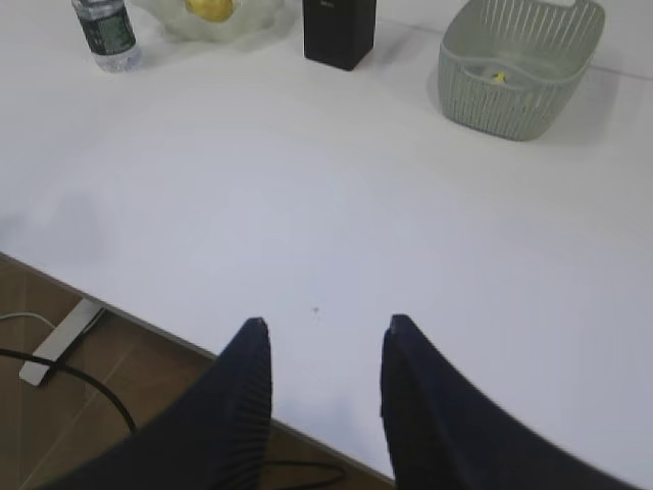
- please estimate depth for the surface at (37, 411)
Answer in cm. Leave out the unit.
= 112.8
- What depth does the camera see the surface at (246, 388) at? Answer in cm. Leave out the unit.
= 8.8
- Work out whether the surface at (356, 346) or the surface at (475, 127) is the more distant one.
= surface at (475, 127)
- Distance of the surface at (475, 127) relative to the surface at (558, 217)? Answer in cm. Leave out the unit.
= 15.0
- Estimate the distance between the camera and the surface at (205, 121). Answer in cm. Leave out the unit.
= 60.9
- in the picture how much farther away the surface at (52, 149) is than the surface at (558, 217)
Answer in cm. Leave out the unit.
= 7.9
